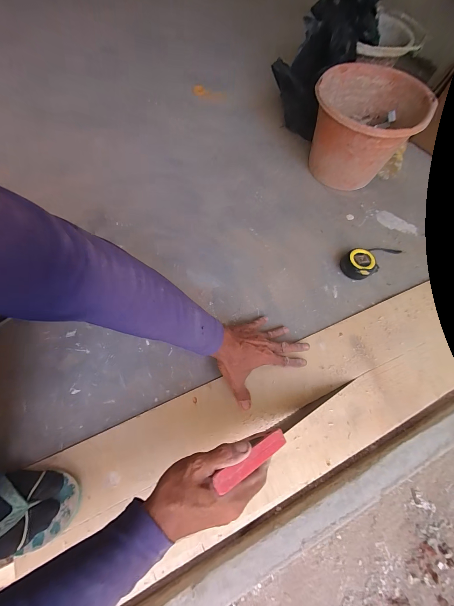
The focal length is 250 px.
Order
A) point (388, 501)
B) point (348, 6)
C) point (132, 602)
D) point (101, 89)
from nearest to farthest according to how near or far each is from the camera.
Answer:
point (132, 602) < point (388, 501) < point (348, 6) < point (101, 89)

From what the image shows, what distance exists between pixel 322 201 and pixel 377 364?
44.4 centimetres

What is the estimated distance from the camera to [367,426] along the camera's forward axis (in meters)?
0.459

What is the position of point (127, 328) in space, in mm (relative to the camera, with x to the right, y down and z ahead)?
(-112, 29, 285)

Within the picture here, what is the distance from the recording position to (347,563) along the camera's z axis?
1.446 ft

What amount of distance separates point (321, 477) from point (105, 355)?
0.485 meters

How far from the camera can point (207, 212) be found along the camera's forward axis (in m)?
0.656

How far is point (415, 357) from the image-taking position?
0.514 metres

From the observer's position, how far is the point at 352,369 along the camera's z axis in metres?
0.495

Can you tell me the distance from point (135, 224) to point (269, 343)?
0.430 meters

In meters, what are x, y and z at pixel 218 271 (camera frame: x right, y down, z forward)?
(-0.020, -0.073, 0.589)

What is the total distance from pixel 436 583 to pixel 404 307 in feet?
1.602

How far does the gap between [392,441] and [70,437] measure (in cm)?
61.3

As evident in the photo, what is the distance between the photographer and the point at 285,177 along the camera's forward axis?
29.28 inches

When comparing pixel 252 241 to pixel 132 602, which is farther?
pixel 252 241

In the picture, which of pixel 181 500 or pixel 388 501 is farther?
pixel 388 501

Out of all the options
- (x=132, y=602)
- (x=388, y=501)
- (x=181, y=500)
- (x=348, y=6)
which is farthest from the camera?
(x=348, y=6)

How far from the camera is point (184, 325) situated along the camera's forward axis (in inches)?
12.44

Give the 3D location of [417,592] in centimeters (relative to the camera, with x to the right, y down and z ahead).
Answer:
(32.6, 49.3, 42.8)

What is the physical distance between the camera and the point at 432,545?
455 millimetres

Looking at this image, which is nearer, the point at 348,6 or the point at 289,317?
the point at 289,317

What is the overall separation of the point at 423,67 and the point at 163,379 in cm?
143.4

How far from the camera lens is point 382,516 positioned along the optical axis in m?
0.470
